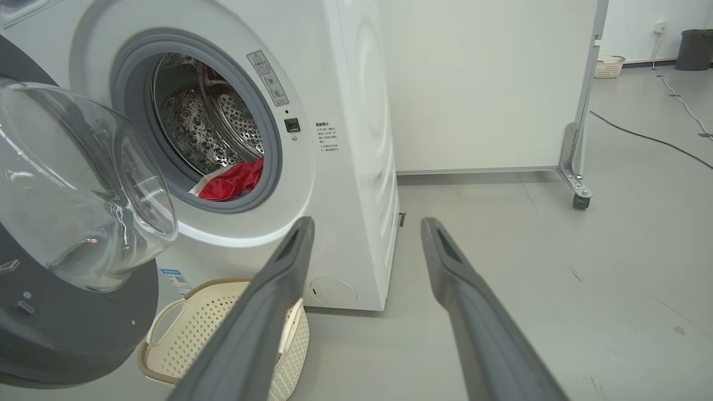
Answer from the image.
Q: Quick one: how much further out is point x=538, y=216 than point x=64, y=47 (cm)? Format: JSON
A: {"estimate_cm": 45.1}
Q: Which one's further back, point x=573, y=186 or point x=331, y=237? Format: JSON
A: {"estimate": "point x=573, y=186"}
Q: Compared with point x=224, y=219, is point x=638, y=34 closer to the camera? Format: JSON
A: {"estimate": false}
